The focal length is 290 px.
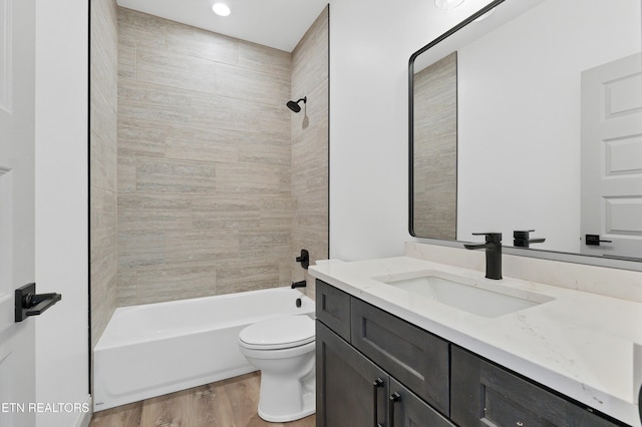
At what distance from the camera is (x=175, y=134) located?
96.0 inches

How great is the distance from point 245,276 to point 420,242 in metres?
1.78

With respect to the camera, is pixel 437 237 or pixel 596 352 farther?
pixel 437 237

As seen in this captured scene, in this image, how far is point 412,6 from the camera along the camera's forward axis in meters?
1.46

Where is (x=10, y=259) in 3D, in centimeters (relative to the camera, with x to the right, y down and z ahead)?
(-68, 10, 64)

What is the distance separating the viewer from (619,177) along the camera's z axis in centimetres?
81

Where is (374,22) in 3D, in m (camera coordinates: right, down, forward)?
(0.32, -1.13, 1.73)

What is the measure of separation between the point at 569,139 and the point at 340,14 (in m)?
1.76

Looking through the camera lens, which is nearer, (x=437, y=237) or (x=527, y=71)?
(x=527, y=71)

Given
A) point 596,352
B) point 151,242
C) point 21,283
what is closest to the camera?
point 596,352

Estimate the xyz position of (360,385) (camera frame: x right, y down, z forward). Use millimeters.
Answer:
(127, 553, 937)

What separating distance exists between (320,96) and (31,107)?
1.88 m

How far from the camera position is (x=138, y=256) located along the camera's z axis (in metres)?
2.34

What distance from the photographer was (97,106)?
68.6 inches

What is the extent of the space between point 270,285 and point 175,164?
1.37 metres

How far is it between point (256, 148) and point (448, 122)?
187 centimetres

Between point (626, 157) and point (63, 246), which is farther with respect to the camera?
point (63, 246)

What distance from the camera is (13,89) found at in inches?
25.7

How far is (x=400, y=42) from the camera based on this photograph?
1538mm

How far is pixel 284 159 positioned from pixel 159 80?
3.98 feet

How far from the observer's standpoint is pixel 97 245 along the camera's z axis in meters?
1.72

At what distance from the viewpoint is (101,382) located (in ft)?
5.54

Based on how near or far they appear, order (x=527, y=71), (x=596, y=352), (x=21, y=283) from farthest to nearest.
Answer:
(x=527, y=71)
(x=21, y=283)
(x=596, y=352)
